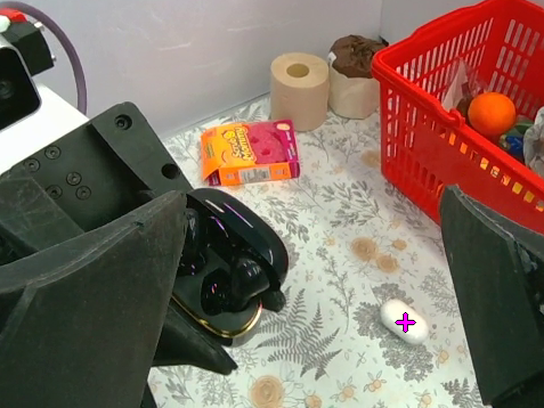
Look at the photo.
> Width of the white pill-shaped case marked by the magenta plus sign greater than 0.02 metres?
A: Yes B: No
A: Yes
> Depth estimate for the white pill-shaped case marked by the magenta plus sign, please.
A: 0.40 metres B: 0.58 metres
B: 0.58 metres
